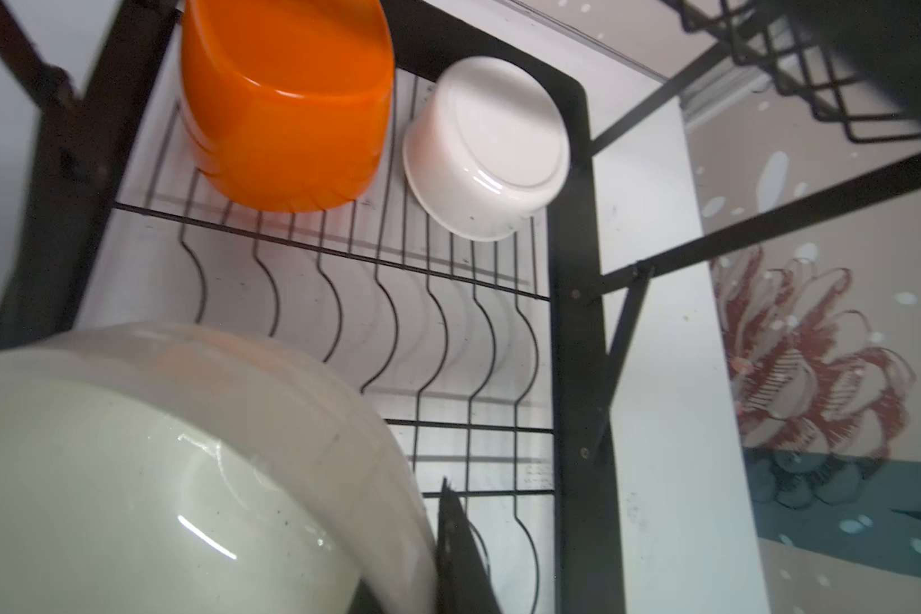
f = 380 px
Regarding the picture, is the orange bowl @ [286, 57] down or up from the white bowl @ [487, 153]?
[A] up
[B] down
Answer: A
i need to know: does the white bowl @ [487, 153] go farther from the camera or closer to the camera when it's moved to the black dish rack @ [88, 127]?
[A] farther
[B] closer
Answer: B
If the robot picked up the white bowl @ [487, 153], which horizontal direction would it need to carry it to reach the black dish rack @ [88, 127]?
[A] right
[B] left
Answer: B
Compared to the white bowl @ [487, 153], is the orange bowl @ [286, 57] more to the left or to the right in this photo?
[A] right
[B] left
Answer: B
